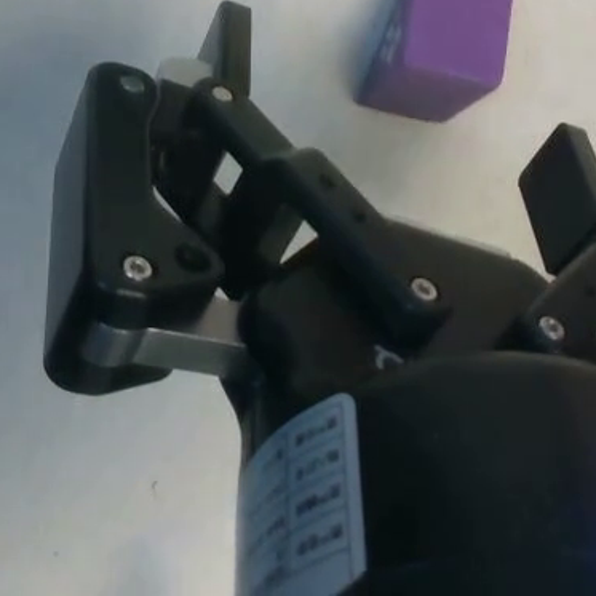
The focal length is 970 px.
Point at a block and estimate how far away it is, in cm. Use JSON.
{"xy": [443, 40], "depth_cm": 26.7}
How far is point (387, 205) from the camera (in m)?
0.329
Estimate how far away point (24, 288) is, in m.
0.350
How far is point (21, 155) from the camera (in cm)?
31.8
